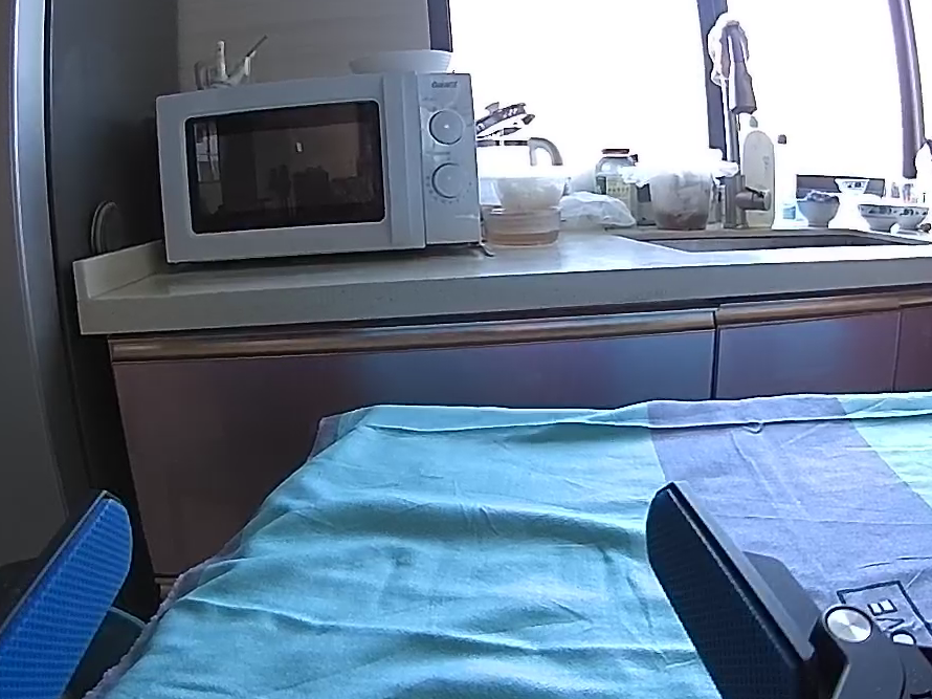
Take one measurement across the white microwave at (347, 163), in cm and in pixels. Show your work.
Physical span: about 44.6 cm
Edges: (161, 175), (474, 156)
Span in the image = sqrt((474 - 161)^2 + (175 - 156)^2) = 314 px
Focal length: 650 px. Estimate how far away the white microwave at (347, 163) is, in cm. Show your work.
Depth = focal length * physical span / span in the image = 650 * 44.6 / 314 = 92.3 cm
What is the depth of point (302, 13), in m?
1.18
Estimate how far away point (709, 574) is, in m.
0.08
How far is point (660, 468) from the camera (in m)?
0.38
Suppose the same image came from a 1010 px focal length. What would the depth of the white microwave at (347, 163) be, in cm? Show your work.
Depth = focal length * physical span / span in the image = 1010 * 44.6 / 314 = 143.5 cm
